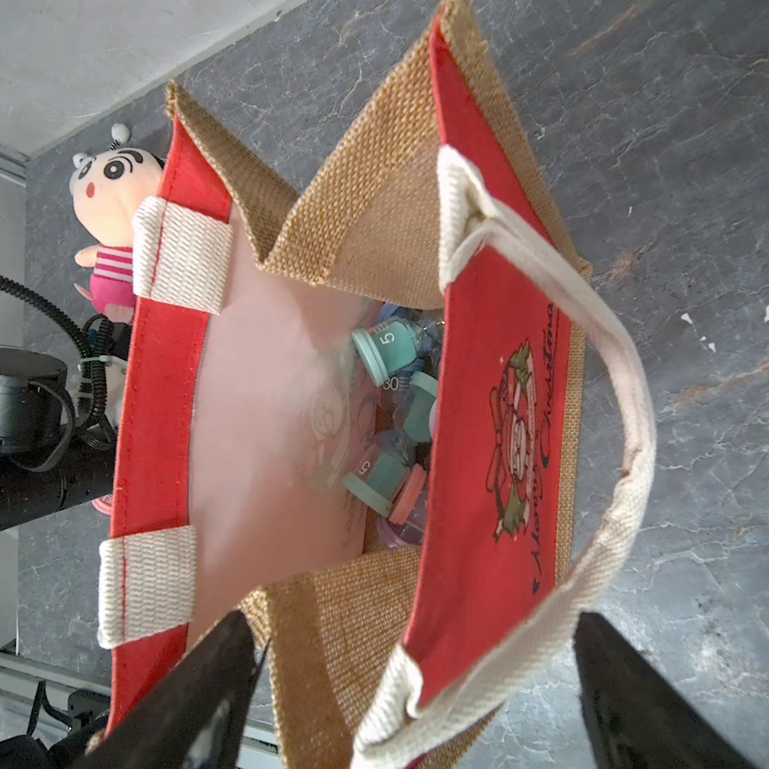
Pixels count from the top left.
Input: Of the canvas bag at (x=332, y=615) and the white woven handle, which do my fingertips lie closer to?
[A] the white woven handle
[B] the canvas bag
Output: A
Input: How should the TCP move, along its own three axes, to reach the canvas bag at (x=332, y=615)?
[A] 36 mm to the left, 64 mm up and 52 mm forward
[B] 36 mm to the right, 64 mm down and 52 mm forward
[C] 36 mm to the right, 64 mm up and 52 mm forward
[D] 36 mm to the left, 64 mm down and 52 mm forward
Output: D
